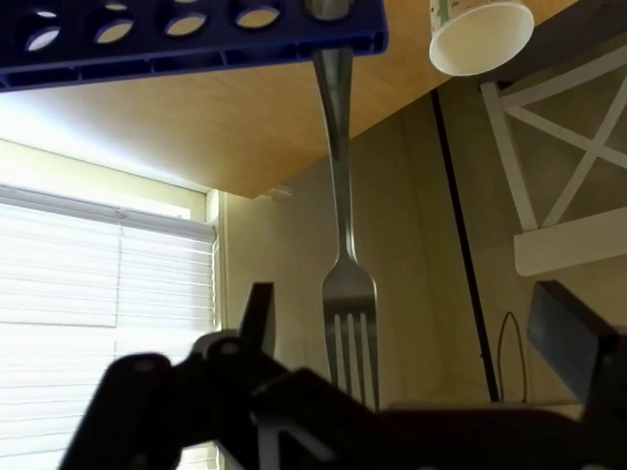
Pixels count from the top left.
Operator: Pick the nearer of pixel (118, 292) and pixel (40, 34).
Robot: The nearer one is pixel (40, 34).
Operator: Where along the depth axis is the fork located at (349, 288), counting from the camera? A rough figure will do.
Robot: Estimated at 9 inches.
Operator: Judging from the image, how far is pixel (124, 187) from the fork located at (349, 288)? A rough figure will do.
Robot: They're about 29 inches apart.
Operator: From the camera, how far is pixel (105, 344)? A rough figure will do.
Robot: 29 inches or so.
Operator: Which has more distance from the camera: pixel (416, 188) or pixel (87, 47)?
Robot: Looks like pixel (416, 188).
